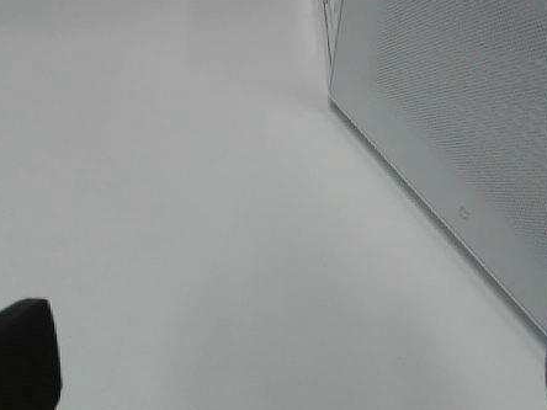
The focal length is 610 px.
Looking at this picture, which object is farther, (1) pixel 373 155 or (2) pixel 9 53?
(2) pixel 9 53

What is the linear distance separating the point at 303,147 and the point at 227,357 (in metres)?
0.19

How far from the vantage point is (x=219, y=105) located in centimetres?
52.1

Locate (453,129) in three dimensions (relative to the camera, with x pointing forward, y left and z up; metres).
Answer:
(0.388, -0.117, 0.049)

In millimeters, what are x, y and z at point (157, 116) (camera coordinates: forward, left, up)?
(510, 97, 74)

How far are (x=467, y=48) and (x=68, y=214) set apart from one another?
29.0cm

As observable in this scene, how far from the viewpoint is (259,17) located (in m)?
0.61

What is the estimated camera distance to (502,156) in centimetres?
35.6

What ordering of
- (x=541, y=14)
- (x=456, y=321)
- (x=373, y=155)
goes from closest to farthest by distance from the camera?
(x=541, y=14), (x=456, y=321), (x=373, y=155)

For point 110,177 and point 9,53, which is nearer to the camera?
point 110,177

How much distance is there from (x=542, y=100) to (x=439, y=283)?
14.5 centimetres

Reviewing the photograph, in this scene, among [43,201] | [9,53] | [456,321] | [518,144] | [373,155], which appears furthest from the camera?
[9,53]

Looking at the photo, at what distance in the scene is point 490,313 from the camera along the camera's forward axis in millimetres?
392

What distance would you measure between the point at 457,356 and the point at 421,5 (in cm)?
21.8

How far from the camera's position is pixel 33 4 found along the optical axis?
614mm

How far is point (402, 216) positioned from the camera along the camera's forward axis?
1.460 ft

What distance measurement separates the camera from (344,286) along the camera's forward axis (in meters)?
0.40

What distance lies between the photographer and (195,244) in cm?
42.2

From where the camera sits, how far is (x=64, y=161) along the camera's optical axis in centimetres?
47.2

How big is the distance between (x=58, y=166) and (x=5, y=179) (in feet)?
0.12

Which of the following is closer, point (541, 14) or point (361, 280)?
point (541, 14)

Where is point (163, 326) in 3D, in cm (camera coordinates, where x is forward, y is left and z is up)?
(38.0, 6.7, -7.4)

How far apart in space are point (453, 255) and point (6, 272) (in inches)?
11.70
